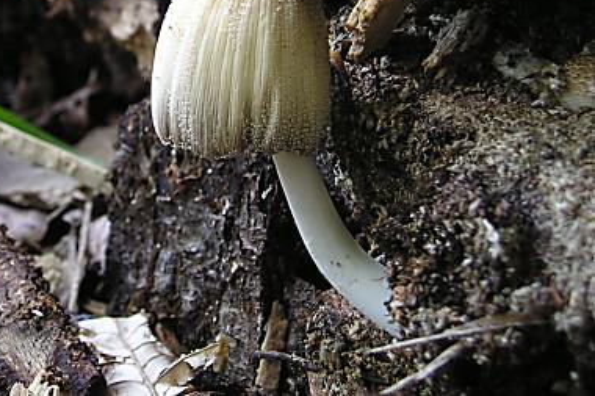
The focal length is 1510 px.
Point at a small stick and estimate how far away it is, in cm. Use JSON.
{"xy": [461, 332], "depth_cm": 14.6}
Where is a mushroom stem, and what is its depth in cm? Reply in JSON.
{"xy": [334, 240], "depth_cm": 17.0}
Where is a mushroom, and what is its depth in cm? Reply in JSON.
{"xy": [262, 94], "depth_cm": 15.7}
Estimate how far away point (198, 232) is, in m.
0.20
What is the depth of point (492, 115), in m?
0.16
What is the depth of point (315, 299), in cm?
18.0
